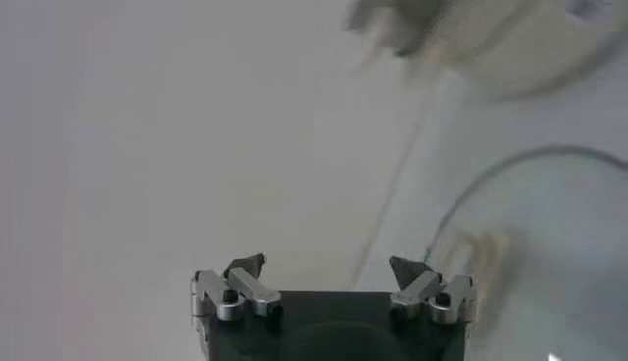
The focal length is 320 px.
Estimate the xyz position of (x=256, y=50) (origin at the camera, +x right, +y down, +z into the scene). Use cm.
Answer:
(-11.3, -25.0, 61.4)

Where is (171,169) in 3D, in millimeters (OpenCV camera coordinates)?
(-279, -24, 622)

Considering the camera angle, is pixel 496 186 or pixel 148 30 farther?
pixel 148 30

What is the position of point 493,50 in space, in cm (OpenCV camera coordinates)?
(16.6, -12.2, 29.9)

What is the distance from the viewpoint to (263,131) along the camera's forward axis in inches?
24.81

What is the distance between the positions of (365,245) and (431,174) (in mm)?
220

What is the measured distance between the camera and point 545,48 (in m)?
0.28

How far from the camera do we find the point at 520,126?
1.173 ft

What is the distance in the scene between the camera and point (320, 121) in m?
0.64

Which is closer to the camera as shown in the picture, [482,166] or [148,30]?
[482,166]

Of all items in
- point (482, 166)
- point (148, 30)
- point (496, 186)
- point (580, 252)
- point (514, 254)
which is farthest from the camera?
point (148, 30)

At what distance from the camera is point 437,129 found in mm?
564

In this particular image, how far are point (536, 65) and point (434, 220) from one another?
0.23m

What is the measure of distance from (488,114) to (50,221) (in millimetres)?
780

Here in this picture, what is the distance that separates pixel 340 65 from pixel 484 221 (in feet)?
1.34

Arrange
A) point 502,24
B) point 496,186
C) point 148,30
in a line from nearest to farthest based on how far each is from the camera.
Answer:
point 502,24, point 496,186, point 148,30

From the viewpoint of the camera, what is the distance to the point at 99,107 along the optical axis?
0.60 m

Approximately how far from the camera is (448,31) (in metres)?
0.29

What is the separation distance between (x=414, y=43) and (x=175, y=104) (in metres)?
0.47

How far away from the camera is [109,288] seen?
63.5 cm

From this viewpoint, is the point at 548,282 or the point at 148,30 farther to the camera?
the point at 148,30

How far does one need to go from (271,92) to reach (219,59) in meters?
0.12

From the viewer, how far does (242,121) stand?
2.049 feet
